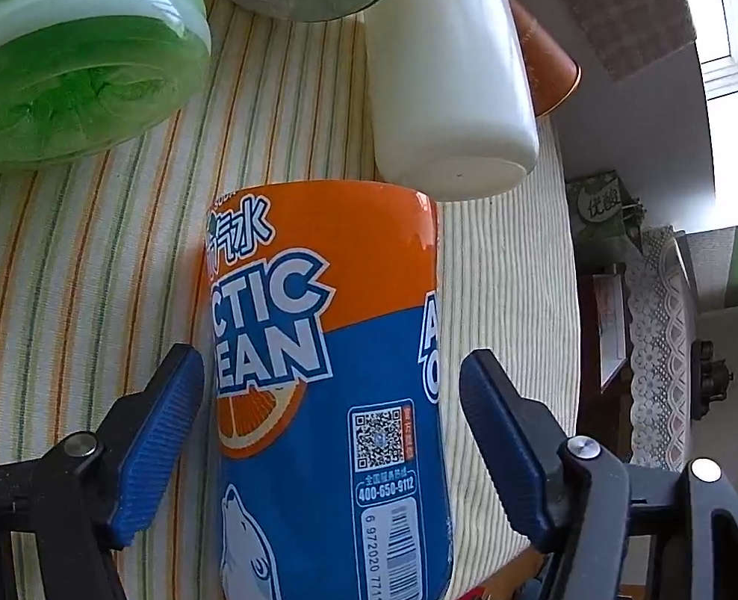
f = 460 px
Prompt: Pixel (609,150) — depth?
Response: Pixel (609,150) lies at roughly 63.4 centimeters from the camera.

